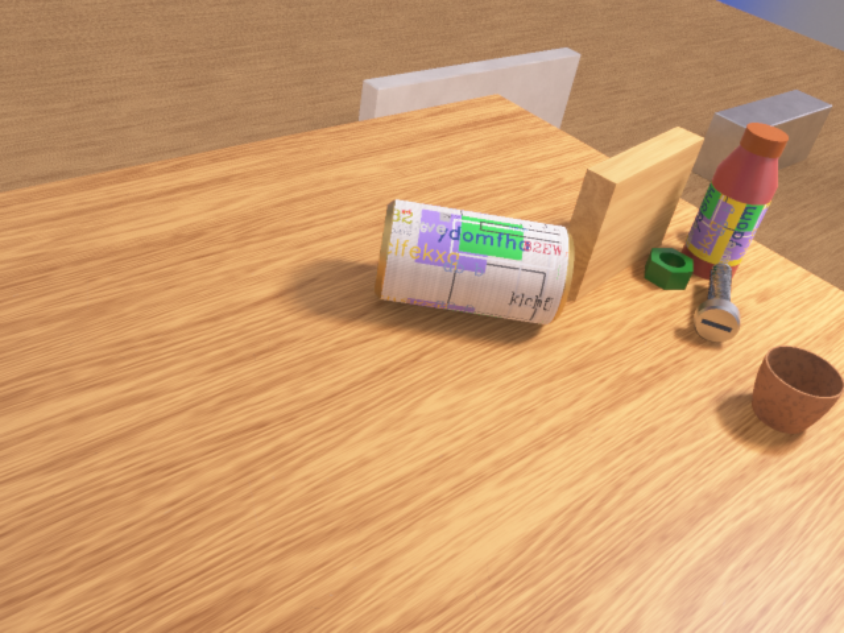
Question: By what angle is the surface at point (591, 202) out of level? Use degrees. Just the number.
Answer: 90

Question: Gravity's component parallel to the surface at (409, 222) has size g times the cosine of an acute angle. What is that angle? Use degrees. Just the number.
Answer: 68

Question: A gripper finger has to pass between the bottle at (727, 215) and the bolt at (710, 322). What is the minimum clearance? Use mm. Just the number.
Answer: 8

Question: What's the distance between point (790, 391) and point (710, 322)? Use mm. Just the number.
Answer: 94

